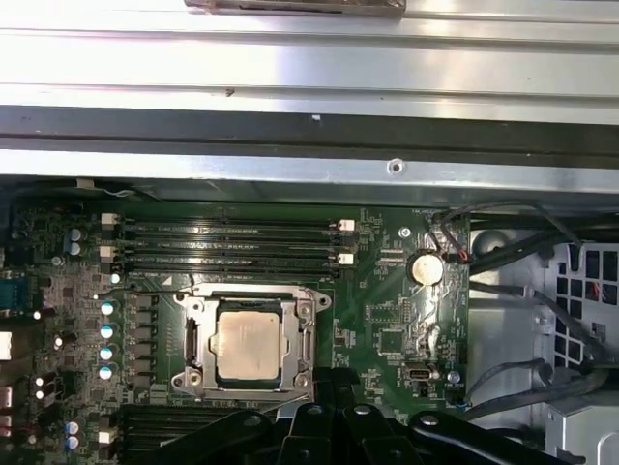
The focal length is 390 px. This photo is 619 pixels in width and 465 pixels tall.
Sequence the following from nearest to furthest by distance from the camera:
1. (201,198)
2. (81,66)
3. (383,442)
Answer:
(383,442), (201,198), (81,66)

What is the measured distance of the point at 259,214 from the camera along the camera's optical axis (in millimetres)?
253

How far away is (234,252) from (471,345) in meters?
0.177

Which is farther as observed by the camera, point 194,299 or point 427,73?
point 427,73

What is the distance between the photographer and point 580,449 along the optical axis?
0.564 feet

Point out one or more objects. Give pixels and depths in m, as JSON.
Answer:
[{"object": "coin battery", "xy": [426, 267], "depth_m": 0.249}, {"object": "socket", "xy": [249, 344], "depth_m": 0.245}]

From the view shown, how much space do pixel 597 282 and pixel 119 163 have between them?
0.258m

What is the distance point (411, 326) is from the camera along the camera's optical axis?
0.835 feet

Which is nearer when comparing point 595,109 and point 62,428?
point 62,428

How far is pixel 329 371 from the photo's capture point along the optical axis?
0.154 meters

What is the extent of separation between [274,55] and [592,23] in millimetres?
233

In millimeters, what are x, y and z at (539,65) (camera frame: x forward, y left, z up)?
(279, -170, 127)

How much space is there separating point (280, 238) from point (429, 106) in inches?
5.83

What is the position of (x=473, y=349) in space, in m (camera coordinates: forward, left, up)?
(0.268, -0.117, -0.078)

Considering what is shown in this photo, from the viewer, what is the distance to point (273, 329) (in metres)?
0.246

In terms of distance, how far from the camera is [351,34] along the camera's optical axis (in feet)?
0.918

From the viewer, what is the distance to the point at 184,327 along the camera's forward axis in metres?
0.253

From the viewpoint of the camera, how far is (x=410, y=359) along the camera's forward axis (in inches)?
10.03
